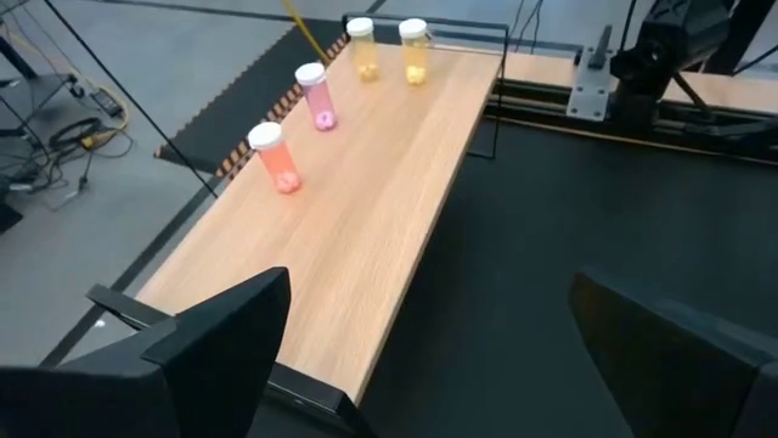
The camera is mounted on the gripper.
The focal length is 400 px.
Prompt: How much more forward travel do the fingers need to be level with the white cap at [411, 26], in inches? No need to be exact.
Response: Approx. 13 in.

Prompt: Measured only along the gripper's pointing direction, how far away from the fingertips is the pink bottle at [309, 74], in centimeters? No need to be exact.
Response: Approx. 28 cm.

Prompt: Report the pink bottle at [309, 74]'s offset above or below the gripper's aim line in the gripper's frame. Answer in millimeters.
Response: 60 mm up.

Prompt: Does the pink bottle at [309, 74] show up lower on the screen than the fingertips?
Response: No.

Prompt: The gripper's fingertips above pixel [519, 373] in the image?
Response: Yes.

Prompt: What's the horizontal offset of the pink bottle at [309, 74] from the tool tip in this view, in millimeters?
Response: 86 mm to the left.

